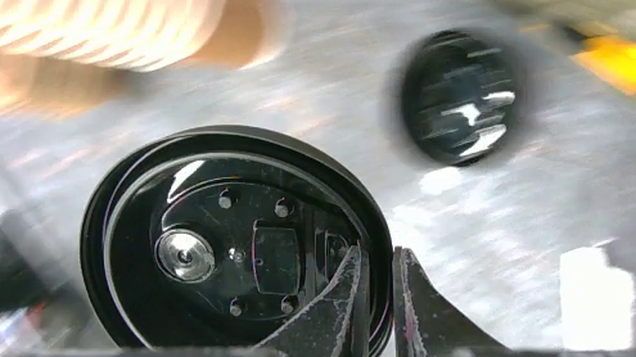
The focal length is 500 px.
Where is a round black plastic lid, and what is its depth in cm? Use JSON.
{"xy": [219, 227], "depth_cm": 15.2}
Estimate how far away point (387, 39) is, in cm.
37.3
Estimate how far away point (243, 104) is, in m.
0.44
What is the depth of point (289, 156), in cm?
13.8
